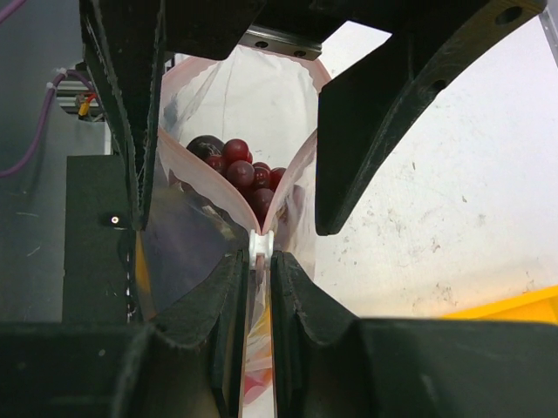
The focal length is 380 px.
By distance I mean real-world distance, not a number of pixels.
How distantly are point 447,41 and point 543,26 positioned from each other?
0.845m

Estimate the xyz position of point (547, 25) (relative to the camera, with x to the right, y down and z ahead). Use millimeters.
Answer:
(536, -366, 763)

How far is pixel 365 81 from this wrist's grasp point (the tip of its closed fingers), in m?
0.085

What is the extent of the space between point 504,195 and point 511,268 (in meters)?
0.116

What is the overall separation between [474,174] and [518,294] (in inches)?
7.41

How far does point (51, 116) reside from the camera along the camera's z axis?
18.57 inches

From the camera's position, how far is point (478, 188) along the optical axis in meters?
0.593

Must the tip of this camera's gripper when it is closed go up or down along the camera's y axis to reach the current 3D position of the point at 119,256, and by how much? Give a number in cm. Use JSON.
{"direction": "down", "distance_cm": 3.8}

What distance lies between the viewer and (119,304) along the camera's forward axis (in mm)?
424

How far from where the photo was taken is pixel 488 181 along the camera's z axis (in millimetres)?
602

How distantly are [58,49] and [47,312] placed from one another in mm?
348

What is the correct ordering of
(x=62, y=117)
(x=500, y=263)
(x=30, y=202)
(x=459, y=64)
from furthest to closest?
(x=500, y=263), (x=62, y=117), (x=30, y=202), (x=459, y=64)

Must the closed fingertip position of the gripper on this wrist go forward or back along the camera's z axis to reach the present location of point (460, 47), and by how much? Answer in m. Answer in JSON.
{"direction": "back", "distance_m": 0.021}

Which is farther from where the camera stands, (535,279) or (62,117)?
(535,279)

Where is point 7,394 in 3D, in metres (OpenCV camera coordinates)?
(-0.021, 0.014, 0.028)

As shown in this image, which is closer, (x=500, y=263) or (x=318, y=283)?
(x=318, y=283)

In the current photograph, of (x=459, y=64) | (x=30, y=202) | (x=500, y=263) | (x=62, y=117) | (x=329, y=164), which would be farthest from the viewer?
(x=500, y=263)

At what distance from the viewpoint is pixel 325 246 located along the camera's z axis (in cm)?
50.7

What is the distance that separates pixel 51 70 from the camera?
48.9 cm

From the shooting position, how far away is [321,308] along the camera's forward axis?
8.5 cm

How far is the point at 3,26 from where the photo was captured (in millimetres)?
493

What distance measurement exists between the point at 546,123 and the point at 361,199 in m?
0.399

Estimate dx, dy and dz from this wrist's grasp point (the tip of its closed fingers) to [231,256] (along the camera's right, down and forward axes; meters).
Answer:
(-0.008, -0.002, -0.021)

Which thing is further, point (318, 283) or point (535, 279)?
point (535, 279)

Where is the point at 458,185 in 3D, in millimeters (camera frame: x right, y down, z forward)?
(274, -35, 585)

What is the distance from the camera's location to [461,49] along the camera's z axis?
12.9 cm

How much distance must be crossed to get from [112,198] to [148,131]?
0.370m
